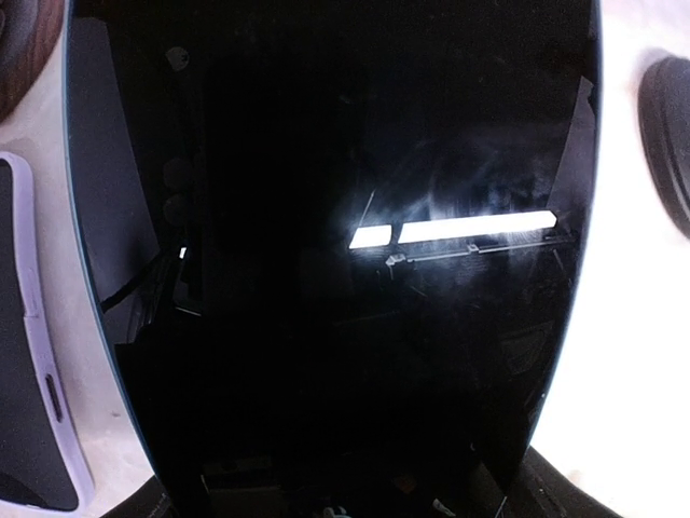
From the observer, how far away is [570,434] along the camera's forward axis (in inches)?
5.55

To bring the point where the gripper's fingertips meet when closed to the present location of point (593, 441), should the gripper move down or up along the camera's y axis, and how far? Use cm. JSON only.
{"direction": "down", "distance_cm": 3.8}

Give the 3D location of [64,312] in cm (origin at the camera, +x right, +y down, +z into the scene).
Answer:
(-10.7, 2.0, 11.7)

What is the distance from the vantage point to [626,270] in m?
0.144

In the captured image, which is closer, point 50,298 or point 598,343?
point 50,298

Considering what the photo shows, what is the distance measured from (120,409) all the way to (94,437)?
0.82 inches

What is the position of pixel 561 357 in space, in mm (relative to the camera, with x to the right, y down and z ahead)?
(90, 41, 139)

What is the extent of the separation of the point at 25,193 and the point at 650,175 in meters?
0.279

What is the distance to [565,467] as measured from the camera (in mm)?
141

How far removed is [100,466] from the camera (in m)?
0.118

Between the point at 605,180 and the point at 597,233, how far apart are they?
25 mm

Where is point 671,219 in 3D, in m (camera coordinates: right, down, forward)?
(0.170, -0.021, 0.148)

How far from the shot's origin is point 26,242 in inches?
4.21

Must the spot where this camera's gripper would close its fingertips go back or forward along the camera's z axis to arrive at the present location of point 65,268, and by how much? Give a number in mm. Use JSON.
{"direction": "forward", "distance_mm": 23}

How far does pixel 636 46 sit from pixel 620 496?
25.6 centimetres

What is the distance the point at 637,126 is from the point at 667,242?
0.061 metres

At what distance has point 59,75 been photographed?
11.5cm

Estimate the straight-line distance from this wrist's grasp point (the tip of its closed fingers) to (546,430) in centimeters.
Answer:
10.0

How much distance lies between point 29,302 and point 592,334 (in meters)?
0.227

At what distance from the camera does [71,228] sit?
11.7 centimetres

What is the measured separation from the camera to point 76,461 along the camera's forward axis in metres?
0.109

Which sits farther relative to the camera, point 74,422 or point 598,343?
point 598,343

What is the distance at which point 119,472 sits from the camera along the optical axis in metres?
0.119

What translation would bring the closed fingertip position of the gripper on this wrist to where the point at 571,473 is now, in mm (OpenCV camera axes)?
(108, 53, 48)
